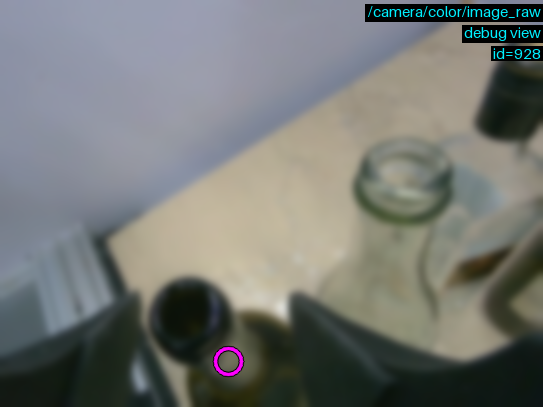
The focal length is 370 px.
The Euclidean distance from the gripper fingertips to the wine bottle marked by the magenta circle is 2.4 centimetres.
